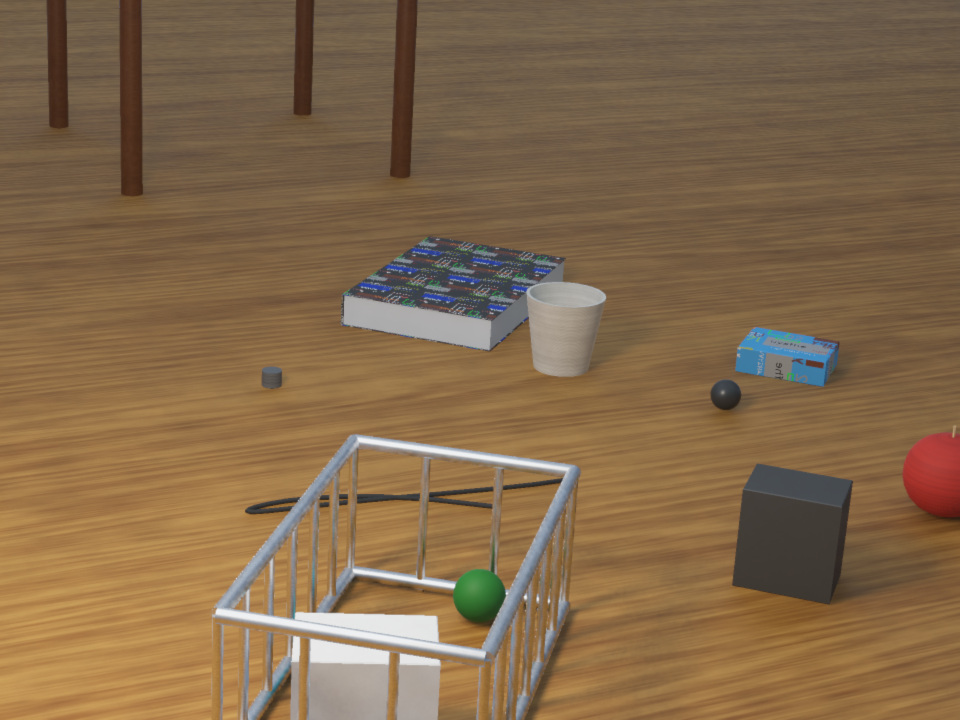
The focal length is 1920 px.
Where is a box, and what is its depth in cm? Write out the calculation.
Pixel: (787, 356)
Endpoints: (738, 348), (836, 364)
Span in the image = √((836 - 738)² + (364 - 348)²) = 99 px
True span ≈ 10.2 cm
Depth = focal length × true span / span in the image = 1920 × 10.2 / 99 = 197.8 cm
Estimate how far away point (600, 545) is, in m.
1.577
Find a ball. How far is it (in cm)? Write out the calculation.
Pixel: (479, 595)
Endpoints: (466, 618), (490, 571)
Span in the image = √((490 - 466)² + (618 - 571)²) = 53 px
True span ≈ 3.9 cm
Depth = focal length × true span / span in the image = 1920 × 3.9 / 53 = 141.3 cm
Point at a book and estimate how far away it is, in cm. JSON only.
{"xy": [450, 293], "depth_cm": 206.5}
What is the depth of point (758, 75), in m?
3.455
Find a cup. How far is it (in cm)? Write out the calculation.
Pixel: (563, 326)
Endpoints: (530, 329), (597, 329)
Span in the image = 597 - 530 = 67 px
True span ≈ 6.7 cm
Depth = focal length × true span / span in the image = 1920 × 6.7 / 67 = 192.0 cm
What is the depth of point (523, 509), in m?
1.636
